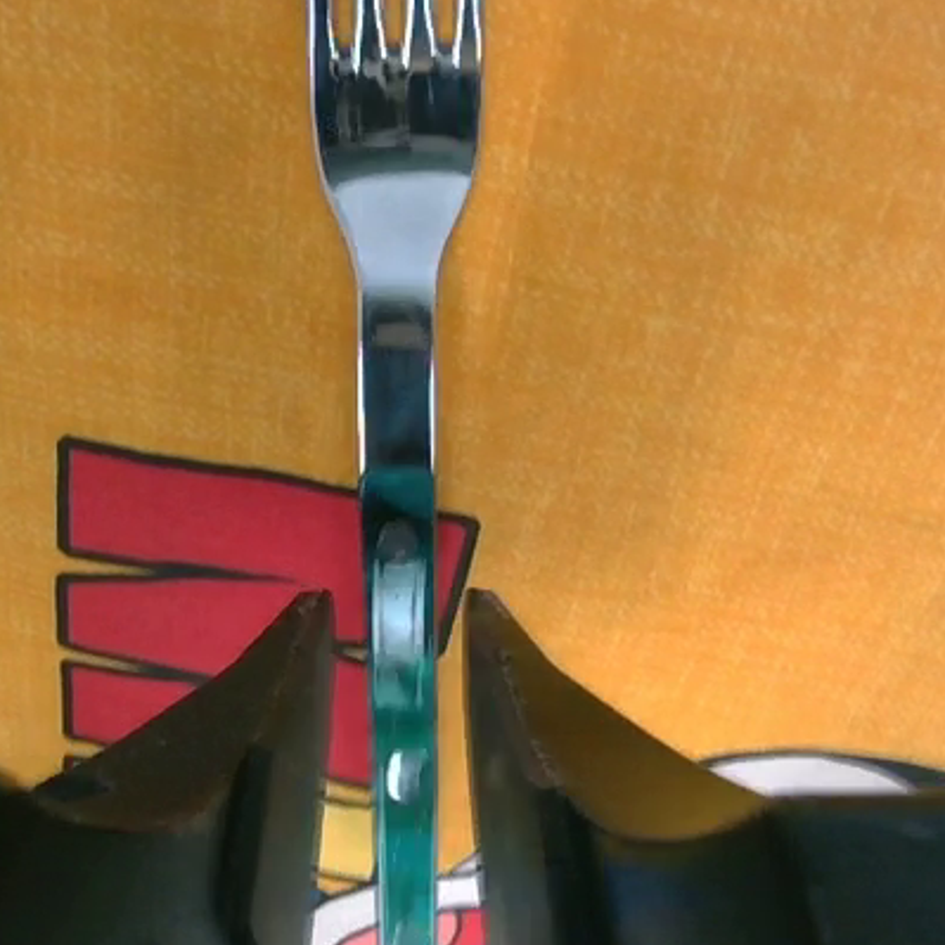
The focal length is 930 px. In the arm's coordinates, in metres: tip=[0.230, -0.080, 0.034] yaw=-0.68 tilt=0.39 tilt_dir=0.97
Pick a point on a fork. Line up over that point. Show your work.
Fork: pixel (394, 107)
Where the gripper would land: (396, 586)
Gap right in the image ≈ 0.000 m
Gap up in the image ≈ 0.075 m
Image right, in the arm's axes = (cos(yaw), sin(yaw)) = (cos(-0.68), sin(-0.68)) = (0.778, -0.629)
Image up, in the arm's axes = (-sin(yaw), cos(yaw)) = (0.629, 0.778)
Move = gap right · image right + gap up · image up = 0.000 · (0.778, -0.629) + 0.075 · (0.629, 0.778) = (0.047, 0.058) m
New position = tip + move = (0.230, -0.080) + (0.047, 0.058) = (0.277, -0.022) m
Length of the move = √(0.047² + 0.058²) = 0.075 m
Already lined up (within 0.02 m)? 0.075 ≥ 0.02, so no
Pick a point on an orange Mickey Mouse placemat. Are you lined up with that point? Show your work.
Orange Mickey Mouse placemat: pixel (789, 349)
Where the gripper would land: (396, 586)
Gap right in the image ≈ 0.062 m
Gap up in the image ≈ 0.038 m
Image right, in the arm's axes = (cos(yaw), sin(yaw)) = (cos(-0.68), sin(-0.68)) = (0.778, -0.629)
Image up, in the arm's axes = (-sin(yaw), cos(yaw)) = (0.629, 0.778)
Move = gap right · image right + gap up · image up = 0.062 · (0.778, -0.629) + 0.038 · (0.629, 0.778) = (0.072, -0.009) m
New position = tip + move = (0.230, -0.080) + (0.072, -0.009) = (0.302, -0.089) m
Length of the move = √(0.072² + (-0.009)²) = 0.073 m
Lined up (within 0.02 m)? 0.073 ≥ 0.02, so no
